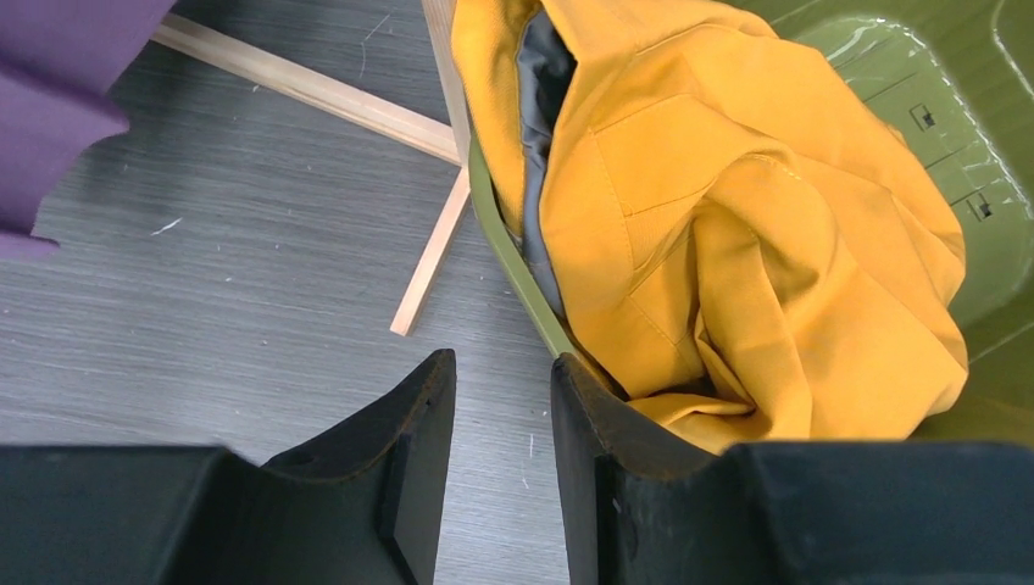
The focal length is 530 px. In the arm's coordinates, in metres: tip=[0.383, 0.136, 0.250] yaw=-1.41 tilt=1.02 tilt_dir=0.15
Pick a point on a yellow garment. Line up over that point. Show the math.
Yellow garment: pixel (751, 234)
Going straight down, the gripper lands at: (500, 371)
Gap right in the image: about 0.124 m
Gap up in the image: about 0.064 m
Image right, in the arm's axes = (cos(yaw), sin(yaw)) = (cos(-1.41), sin(-1.41)) = (0.160, -0.987)
Image up, in the arm's axes = (-sin(yaw), cos(yaw)) = (0.987, 0.160)
Move = gap right * image right + gap up * image up = 0.124 * (0.160, -0.987) + 0.064 * (0.987, 0.160) = (0.083, -0.112) m
New position = tip + move = (0.383, 0.136) + (0.083, -0.112) = (0.466, 0.024) m
Length of the move = sqrt(0.083^2 + (-0.112)^2) = 0.139 m
Lined up before moving (within 0.02 m)? 0.139 >= 0.02, so no
